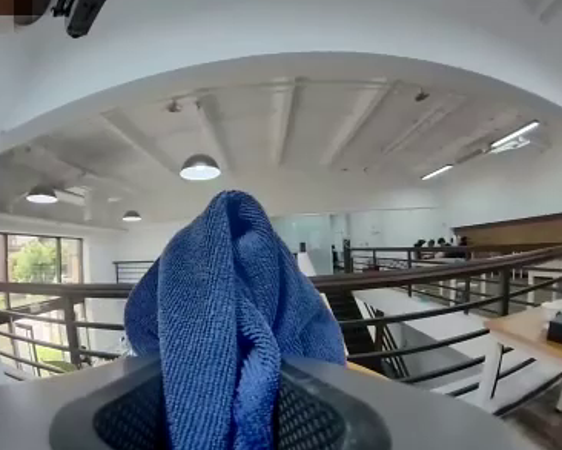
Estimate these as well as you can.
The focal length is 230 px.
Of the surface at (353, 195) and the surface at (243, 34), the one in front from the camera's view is the surface at (243, 34).
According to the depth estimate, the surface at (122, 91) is 1074 millimetres from the camera.
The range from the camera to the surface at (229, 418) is 75 millimetres.
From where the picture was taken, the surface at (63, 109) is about 1013 millimetres away.
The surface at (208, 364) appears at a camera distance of 81 millimetres.
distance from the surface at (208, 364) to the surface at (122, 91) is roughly 1593 millimetres
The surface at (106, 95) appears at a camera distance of 1059 millimetres.
